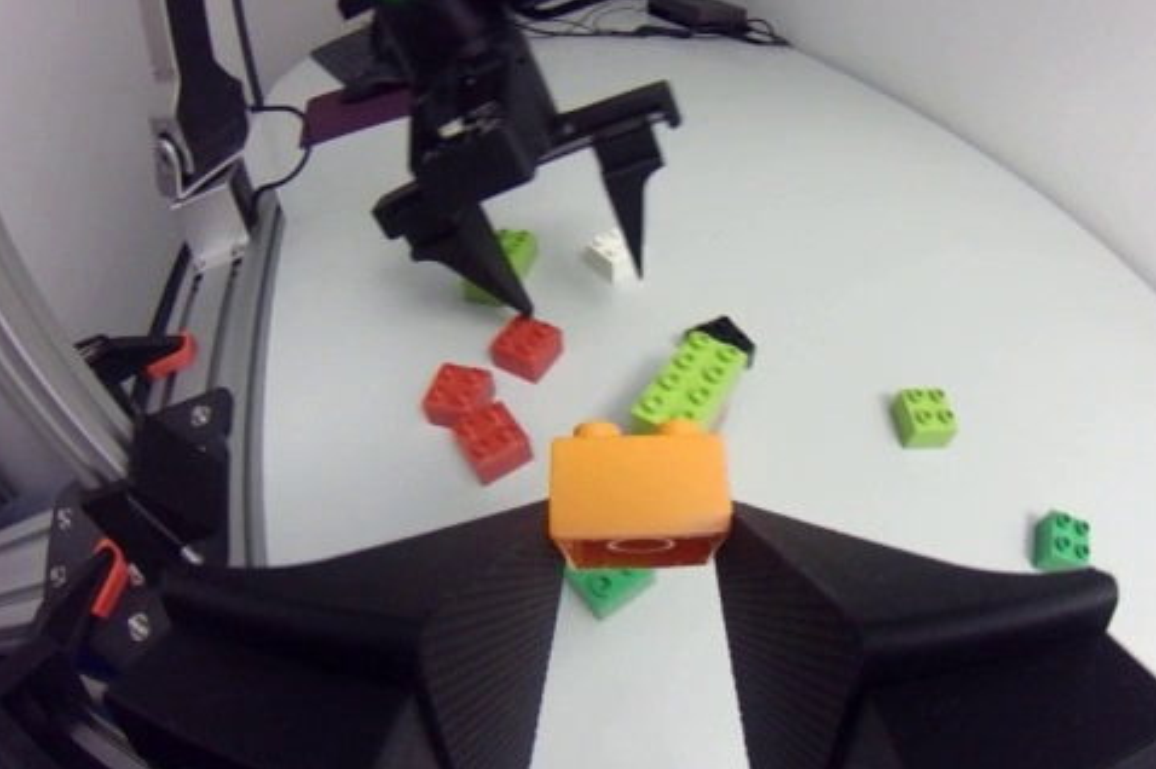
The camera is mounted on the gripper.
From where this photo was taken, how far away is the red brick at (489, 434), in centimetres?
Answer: Somewhere near 27 centimetres.
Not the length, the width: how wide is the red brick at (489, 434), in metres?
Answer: That'd be about 0.03 metres.
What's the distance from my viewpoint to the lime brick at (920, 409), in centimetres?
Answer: Around 29 centimetres.
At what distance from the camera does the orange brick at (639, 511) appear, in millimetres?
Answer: 95 millimetres, roughly.
